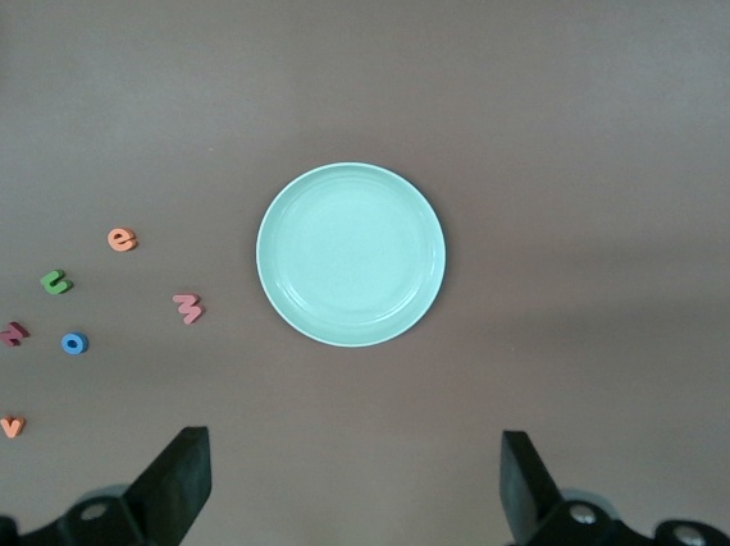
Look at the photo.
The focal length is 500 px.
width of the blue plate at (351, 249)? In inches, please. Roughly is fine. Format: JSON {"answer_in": 8}
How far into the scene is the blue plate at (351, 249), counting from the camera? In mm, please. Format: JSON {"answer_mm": 541}
